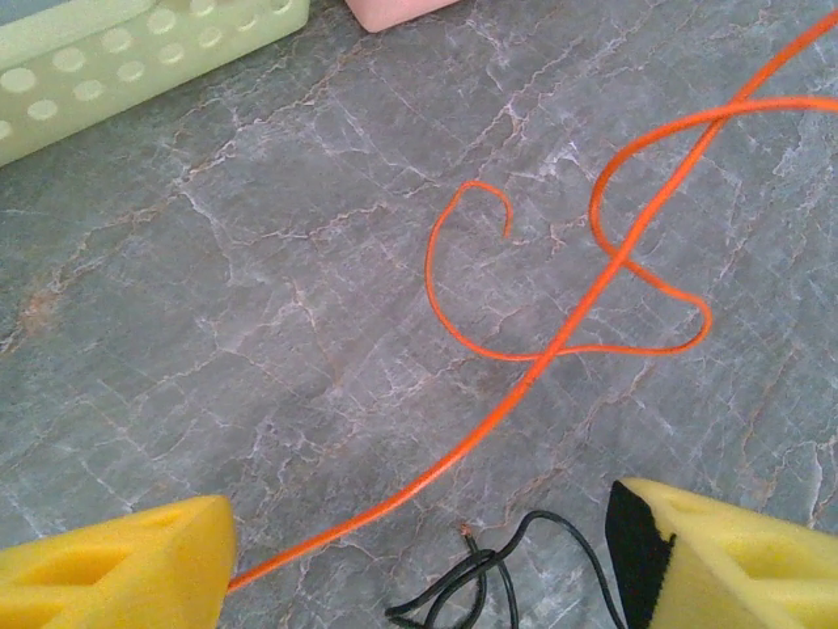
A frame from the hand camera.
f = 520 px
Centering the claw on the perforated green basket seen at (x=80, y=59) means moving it 0.102 metres left and 0.074 metres up.
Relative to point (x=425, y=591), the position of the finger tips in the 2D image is higher.
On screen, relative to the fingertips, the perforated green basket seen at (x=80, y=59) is higher.
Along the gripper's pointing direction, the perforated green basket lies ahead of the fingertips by 0.100 metres.
